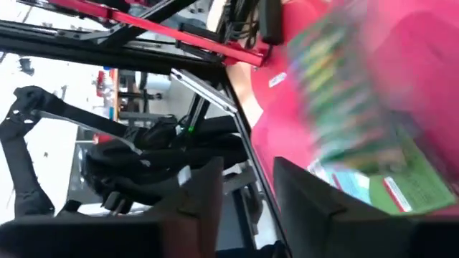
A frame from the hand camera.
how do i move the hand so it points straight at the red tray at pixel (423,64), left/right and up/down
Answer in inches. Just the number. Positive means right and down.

(5.4, -1.6)

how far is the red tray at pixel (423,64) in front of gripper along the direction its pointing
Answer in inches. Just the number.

3.4

